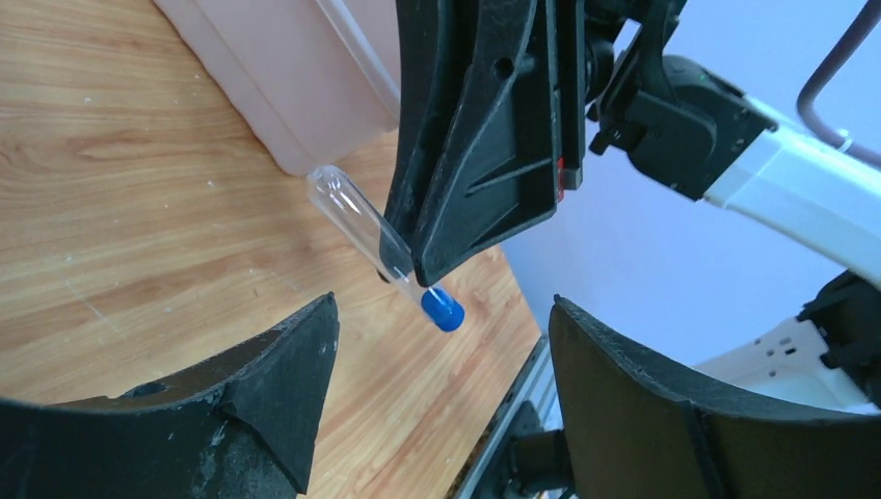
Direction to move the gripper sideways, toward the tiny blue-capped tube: left.
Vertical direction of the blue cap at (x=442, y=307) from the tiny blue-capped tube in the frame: down
